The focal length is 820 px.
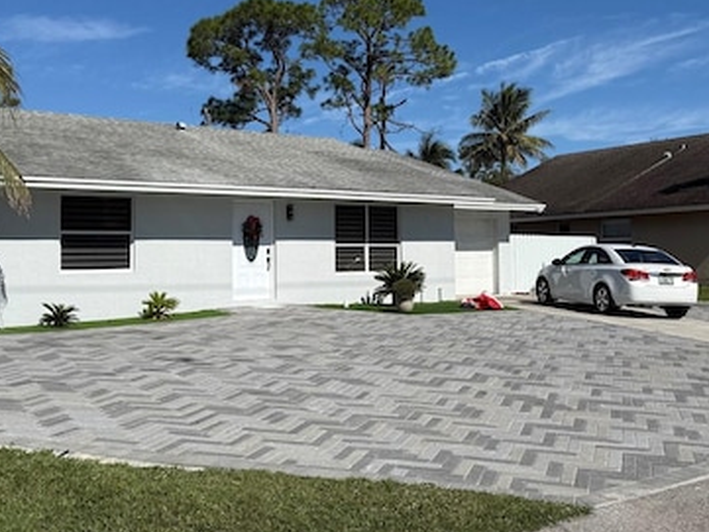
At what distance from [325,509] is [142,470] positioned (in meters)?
1.43

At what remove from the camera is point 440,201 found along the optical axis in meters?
19.8

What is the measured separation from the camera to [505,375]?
31.8 ft

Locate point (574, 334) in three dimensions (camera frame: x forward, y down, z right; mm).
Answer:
(13633, 1130, 3662)

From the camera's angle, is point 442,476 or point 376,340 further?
point 376,340

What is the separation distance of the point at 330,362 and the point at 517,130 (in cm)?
3710

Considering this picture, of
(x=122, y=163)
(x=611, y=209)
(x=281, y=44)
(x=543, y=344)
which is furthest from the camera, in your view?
(x=281, y=44)

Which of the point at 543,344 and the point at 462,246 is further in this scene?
the point at 462,246

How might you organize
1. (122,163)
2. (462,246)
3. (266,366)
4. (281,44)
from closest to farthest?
1. (266,366)
2. (122,163)
3. (462,246)
4. (281,44)

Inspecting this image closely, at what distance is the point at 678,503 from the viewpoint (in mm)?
5274

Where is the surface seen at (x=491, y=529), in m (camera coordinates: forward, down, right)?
(4.72, 1.48, 0.78)

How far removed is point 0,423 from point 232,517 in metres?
3.41

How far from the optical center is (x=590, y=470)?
601 cm

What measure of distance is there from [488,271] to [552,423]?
51.9 feet

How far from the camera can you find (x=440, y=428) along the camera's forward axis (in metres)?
7.16

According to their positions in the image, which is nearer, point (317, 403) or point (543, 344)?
point (317, 403)

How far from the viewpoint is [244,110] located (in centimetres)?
3945

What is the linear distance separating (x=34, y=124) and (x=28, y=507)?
46.7 ft

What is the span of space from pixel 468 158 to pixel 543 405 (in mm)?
39676

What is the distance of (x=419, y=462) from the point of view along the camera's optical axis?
614 centimetres

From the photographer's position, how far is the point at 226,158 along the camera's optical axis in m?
18.7

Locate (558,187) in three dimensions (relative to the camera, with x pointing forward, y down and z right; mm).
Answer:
(34691, -3380, 8745)

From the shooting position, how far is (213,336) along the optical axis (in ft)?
42.0
